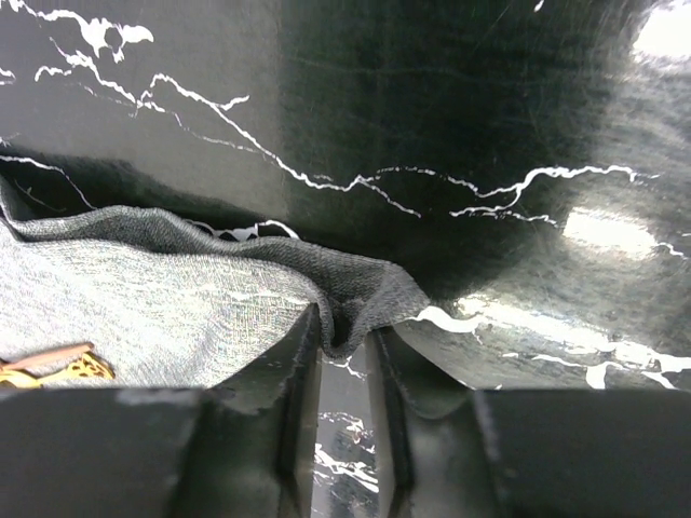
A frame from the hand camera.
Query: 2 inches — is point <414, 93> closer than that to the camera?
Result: No.
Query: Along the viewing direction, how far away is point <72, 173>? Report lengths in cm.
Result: The camera is 16.7 centimetres from point <72, 173>.
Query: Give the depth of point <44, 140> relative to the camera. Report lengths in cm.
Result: About 16.2 centimetres from the camera.
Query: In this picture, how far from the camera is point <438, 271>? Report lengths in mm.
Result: It's about 128 millimetres away.
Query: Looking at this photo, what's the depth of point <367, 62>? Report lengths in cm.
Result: Roughly 9.9 centimetres.
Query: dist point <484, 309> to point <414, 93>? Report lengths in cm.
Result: About 6.8 centimetres apart.
